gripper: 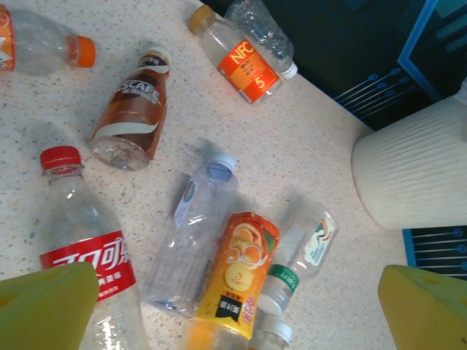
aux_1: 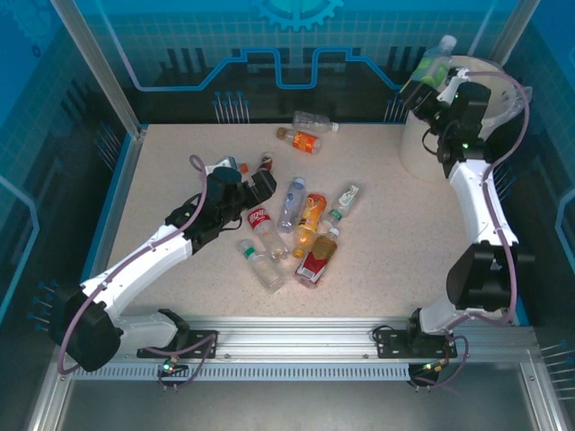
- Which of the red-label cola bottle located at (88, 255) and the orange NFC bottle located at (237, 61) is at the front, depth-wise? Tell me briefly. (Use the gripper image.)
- Going with the red-label cola bottle.
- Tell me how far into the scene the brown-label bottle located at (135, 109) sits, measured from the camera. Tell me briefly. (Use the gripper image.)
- Close to 26.3 cm.
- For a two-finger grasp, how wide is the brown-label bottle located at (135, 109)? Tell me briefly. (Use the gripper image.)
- Looks like 5.3 cm.
